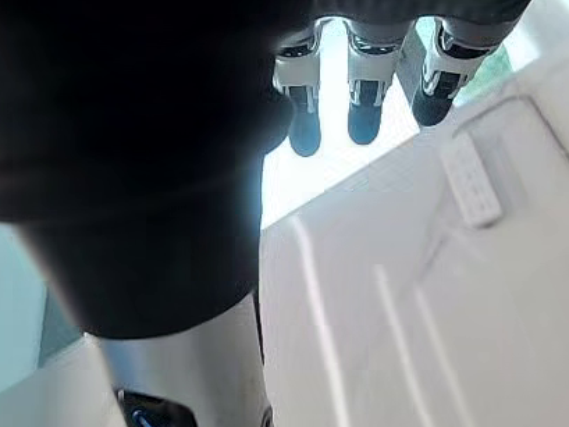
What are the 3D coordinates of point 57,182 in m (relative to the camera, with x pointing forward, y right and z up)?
(0.045, -0.023, 0.003)

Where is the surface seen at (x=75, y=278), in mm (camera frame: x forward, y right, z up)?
(50, -24, -8)

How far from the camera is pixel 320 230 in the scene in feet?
3.152

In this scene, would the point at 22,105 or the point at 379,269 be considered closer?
the point at 22,105

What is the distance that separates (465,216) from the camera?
79.3 cm

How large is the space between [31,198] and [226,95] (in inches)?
0.88

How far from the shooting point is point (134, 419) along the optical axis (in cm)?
5.9

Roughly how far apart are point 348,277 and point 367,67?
0.755 metres

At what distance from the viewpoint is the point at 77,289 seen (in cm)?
5.1

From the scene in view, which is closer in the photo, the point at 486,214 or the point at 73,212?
the point at 73,212

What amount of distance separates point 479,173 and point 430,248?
0.574 feet

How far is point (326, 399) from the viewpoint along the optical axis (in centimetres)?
78.3

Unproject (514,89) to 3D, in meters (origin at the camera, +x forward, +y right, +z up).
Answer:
(0.836, 0.450, 0.240)

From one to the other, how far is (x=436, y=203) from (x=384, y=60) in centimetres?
74.5

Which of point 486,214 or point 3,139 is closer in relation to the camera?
point 3,139

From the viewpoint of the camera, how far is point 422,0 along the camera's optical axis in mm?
87

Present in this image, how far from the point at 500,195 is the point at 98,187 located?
0.833 meters

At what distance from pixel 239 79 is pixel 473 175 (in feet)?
2.817

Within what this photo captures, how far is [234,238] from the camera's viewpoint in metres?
0.053

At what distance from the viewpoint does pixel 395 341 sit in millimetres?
757

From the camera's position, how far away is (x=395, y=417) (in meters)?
0.699
